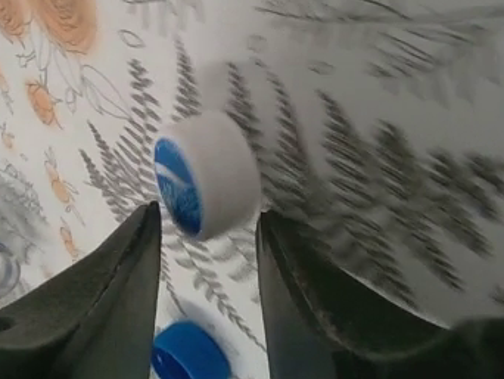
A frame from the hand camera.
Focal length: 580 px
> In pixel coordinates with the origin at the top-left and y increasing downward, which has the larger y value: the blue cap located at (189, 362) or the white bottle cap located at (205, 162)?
The blue cap.
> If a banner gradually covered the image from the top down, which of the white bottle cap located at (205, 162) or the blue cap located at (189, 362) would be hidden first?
The white bottle cap.
